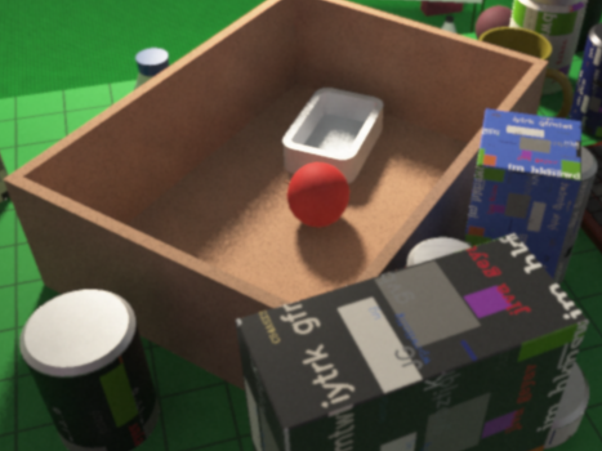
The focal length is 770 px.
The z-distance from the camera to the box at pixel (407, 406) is 13.4 in.
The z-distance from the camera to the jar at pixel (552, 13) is 32.7 in.
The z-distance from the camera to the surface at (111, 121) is 27.1 in.
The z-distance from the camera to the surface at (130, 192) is 29.3 in.
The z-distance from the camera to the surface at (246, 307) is 21.0 in.
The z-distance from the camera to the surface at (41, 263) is 26.7 in.
